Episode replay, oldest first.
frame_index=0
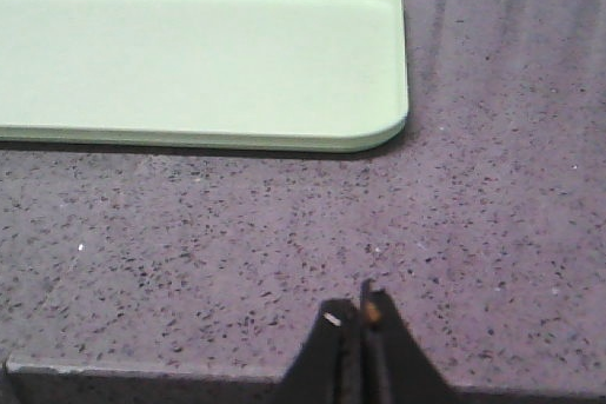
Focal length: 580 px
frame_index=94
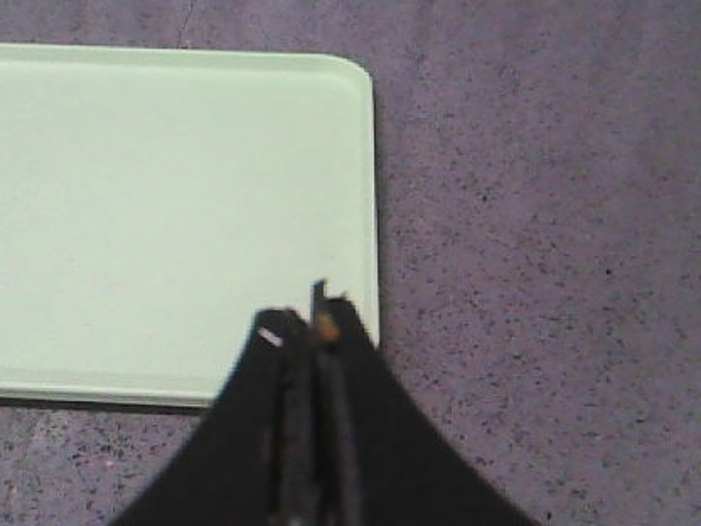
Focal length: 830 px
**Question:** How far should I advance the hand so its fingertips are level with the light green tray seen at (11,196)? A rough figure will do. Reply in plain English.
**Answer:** About 11 inches, forward only.

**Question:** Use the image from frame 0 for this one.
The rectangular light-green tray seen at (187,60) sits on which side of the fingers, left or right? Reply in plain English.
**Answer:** Left.

